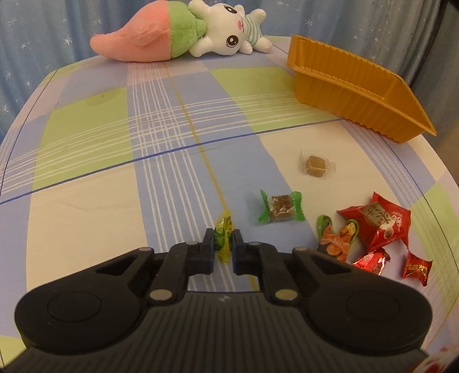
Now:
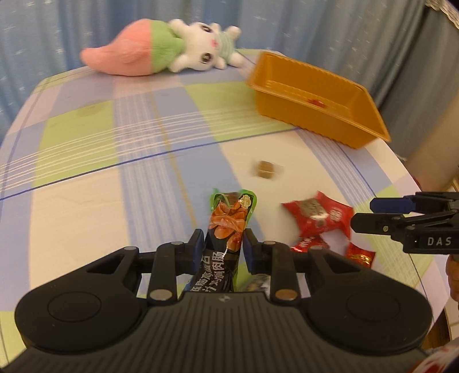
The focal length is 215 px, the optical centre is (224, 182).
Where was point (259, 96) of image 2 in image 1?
[298, 80]
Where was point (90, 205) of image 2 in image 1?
[99, 212]
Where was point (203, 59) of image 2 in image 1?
[228, 42]
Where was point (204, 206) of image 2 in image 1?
[249, 213]
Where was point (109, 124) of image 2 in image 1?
[123, 114]
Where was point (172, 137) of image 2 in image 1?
[201, 126]
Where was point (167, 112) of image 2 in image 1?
[193, 98]
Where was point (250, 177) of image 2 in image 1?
[300, 175]
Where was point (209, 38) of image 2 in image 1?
[234, 19]
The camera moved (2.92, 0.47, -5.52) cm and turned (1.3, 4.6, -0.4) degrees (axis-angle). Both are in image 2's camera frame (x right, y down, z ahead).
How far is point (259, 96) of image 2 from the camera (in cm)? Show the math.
Match in image 1: (298, 80)
Lens distortion: too large to triangulate
Depth ≈ 33.0 cm
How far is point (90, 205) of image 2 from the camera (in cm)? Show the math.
Match in image 1: (99, 212)
Lens distortion: too large to triangulate
Depth ≈ 23.0 cm
